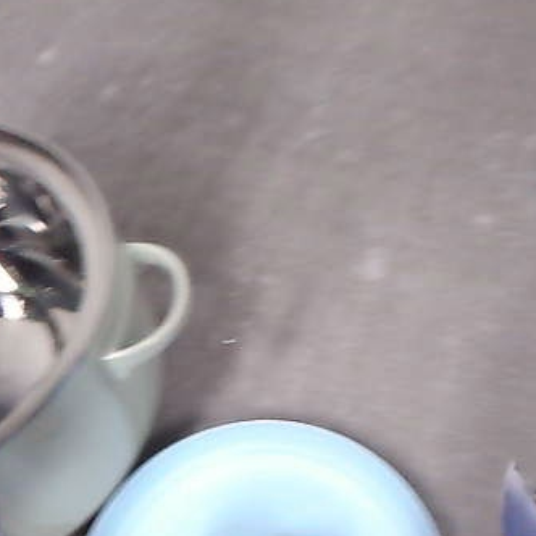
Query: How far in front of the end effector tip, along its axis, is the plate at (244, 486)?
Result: Around 26.0 cm
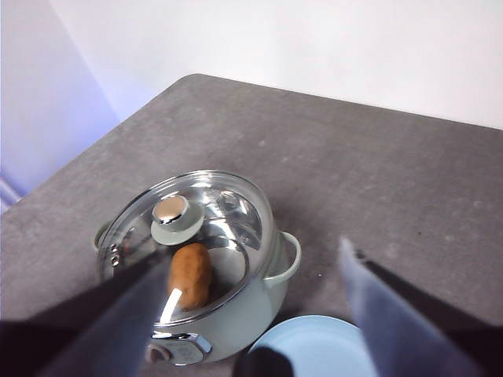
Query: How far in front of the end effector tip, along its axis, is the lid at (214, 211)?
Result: Around 39.6 cm
